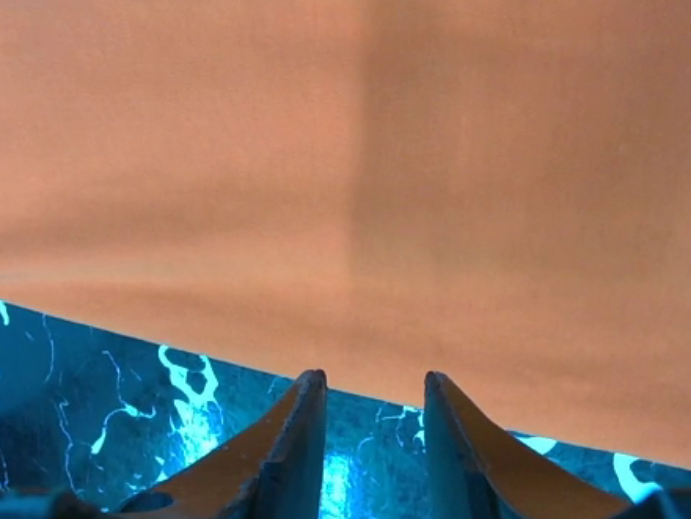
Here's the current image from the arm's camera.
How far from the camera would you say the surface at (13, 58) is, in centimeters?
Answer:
21.9 cm
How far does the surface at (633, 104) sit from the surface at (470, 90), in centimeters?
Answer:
4.2 cm
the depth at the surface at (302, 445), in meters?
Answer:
0.102 m
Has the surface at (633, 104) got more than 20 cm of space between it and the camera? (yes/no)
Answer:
No
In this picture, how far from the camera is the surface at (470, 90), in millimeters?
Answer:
169 mm
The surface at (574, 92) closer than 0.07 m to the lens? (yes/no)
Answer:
No
